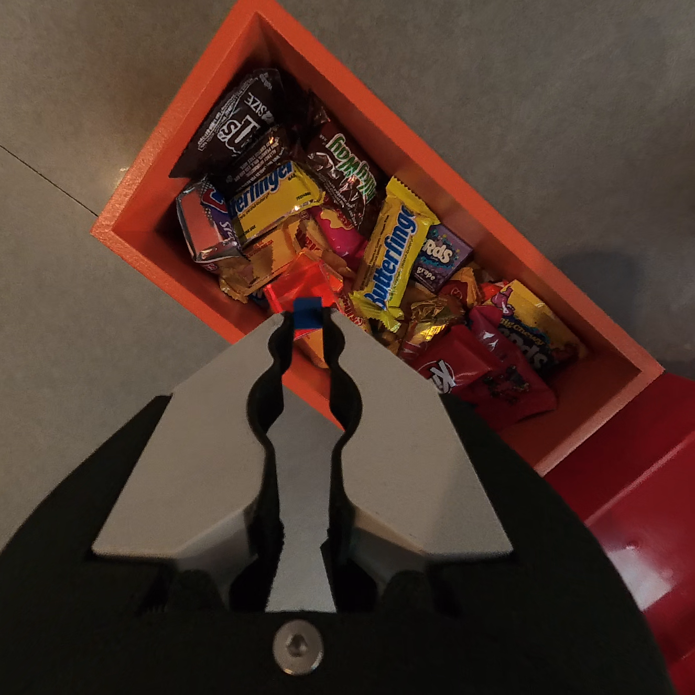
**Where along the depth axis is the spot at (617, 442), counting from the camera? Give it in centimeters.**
26.1 cm

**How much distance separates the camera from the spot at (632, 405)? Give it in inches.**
10.8 in

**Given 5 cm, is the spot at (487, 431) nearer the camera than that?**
no

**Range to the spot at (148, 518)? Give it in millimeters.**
66 mm

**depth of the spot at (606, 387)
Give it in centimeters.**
22.8 cm

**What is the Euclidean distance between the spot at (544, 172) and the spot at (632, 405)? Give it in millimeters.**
157 mm

